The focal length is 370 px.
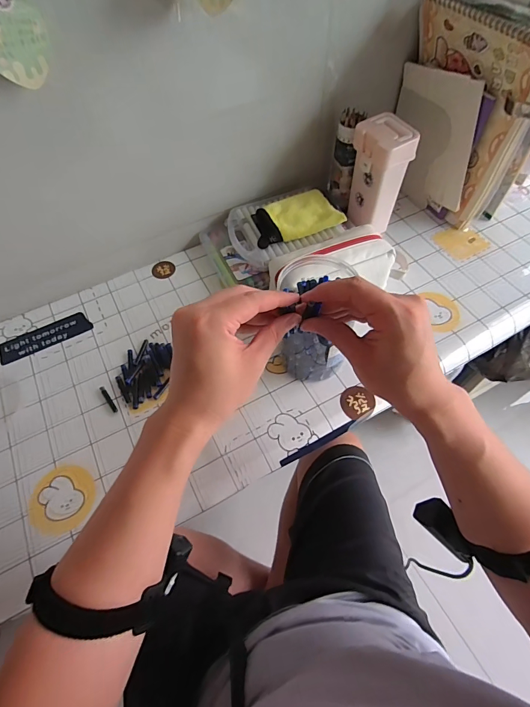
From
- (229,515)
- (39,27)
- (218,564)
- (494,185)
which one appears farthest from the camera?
(229,515)

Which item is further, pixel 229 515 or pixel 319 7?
pixel 229 515

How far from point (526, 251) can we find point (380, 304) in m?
0.53

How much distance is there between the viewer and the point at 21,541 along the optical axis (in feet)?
1.40

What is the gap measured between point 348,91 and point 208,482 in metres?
0.65

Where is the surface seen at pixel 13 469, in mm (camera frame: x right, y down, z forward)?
(-323, 149, 471)

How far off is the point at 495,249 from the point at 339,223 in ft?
0.96

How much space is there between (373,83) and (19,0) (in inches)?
20.04

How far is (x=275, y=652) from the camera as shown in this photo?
0.44 metres

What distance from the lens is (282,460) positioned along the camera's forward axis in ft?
1.56

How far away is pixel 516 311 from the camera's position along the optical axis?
0.58 m

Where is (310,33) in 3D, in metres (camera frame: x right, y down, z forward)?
(0.062, -0.437, 0.501)

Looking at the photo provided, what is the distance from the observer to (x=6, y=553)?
1.382 ft

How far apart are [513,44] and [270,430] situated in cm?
57.6

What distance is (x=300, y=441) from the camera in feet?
1.59

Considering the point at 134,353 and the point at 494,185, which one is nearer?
the point at 134,353

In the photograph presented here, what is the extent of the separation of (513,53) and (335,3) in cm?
23.9

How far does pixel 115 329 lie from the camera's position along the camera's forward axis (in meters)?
0.58

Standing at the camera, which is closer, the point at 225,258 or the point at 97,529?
the point at 97,529

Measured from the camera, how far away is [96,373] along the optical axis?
1.769 feet

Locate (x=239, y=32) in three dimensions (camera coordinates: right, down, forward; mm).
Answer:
(-33, -413, 472)

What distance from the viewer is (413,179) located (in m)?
0.71

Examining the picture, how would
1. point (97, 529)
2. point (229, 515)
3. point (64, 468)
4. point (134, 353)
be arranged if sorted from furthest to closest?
point (229, 515) → point (134, 353) → point (64, 468) → point (97, 529)
